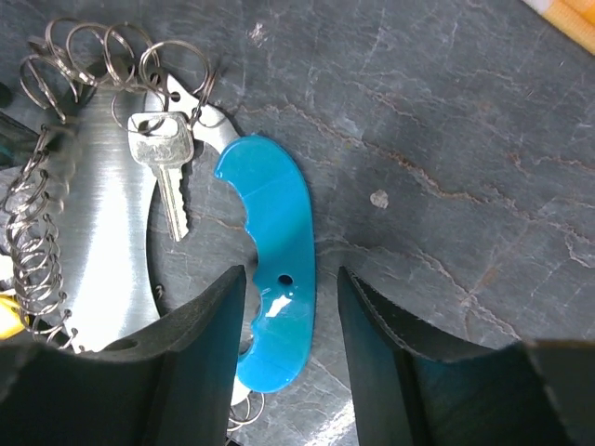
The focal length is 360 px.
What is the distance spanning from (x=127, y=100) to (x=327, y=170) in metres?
0.082

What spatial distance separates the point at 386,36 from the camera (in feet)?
0.398

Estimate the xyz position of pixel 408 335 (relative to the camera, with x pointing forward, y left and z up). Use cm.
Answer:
(7.9, -2.5, -2.5)

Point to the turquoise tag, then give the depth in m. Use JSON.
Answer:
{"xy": [274, 242], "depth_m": 0.145}

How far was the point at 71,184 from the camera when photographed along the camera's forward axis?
0.155 meters

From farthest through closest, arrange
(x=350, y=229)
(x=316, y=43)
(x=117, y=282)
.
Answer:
(x=117, y=282) → (x=350, y=229) → (x=316, y=43)

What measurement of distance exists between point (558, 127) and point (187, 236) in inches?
5.72

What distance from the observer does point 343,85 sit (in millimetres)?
128

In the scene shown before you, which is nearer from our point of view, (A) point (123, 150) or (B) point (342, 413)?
(A) point (123, 150)

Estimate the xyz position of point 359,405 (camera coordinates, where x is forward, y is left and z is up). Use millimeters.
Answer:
(108, -19, -54)

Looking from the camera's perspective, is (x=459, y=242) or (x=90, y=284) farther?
(x=90, y=284)

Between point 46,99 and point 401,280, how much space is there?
16.1cm

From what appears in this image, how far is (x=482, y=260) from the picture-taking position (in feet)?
0.464

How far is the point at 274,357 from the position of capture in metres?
0.161

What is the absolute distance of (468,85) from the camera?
122 mm

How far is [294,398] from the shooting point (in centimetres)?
17.7

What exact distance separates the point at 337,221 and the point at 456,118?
0.056m

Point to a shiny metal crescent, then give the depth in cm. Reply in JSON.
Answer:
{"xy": [102, 232], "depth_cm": 16.1}

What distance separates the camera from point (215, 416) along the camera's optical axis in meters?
0.097
